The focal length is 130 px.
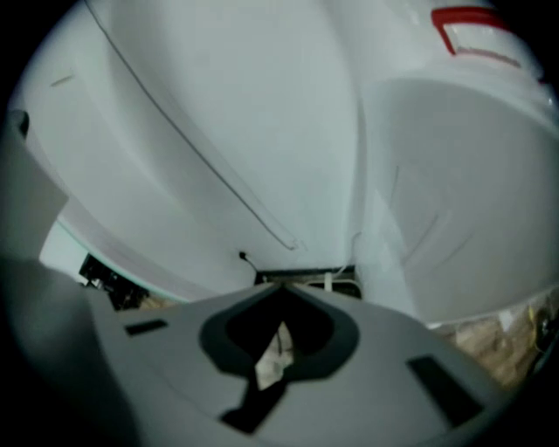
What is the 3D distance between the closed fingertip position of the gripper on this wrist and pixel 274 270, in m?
0.707

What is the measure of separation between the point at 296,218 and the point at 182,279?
47.8cm

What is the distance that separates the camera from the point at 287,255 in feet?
1.994

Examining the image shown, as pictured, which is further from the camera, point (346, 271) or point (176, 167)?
point (346, 271)

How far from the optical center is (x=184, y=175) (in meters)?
0.321

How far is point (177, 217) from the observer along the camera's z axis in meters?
0.425

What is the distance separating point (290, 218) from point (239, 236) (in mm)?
241

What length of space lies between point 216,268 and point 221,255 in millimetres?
67

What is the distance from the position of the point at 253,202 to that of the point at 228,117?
0.228 m

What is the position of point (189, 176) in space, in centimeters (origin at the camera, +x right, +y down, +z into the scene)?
(-26.8, -13.0, 32.5)

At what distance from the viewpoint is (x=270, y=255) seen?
0.628m

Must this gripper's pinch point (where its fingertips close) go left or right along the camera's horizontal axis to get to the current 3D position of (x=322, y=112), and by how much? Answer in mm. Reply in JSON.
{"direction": "right", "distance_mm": 80}

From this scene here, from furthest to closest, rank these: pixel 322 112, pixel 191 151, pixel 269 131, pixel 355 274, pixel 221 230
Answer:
pixel 355 274 → pixel 221 230 → pixel 191 151 → pixel 269 131 → pixel 322 112

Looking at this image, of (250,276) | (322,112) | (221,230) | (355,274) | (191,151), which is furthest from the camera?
(250,276)

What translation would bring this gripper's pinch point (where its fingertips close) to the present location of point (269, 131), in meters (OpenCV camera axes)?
(-0.017, -0.231, 0.123)

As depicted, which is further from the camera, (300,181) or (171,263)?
(171,263)

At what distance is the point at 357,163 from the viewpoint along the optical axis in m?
0.255

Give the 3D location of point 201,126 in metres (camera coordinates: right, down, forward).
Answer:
(-0.173, -0.206, 0.221)

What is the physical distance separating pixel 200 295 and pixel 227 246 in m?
0.258

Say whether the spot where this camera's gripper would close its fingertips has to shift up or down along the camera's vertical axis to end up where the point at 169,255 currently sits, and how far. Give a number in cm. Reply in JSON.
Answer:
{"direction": "down", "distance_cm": 6.7}

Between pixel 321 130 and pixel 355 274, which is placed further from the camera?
pixel 355 274

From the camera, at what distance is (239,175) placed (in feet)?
1.025

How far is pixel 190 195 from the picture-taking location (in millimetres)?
379

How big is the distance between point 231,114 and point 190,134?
4.43 inches

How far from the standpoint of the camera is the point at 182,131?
0.226 m

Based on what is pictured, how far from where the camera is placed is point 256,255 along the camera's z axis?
646mm

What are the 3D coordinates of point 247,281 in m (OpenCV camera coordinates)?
(-0.200, 0.351, 0.718)
